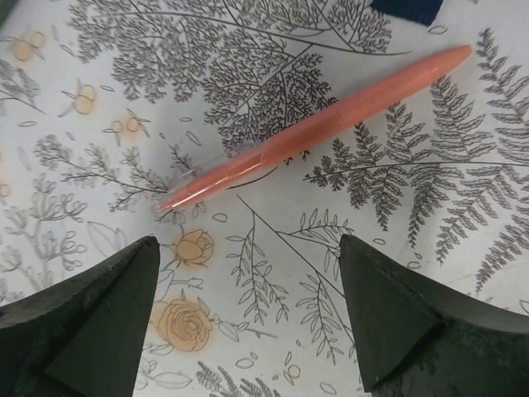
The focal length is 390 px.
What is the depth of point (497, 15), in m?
0.15
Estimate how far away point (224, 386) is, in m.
0.19
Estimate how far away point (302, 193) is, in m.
0.17
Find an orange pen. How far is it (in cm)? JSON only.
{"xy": [338, 117], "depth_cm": 15.9}
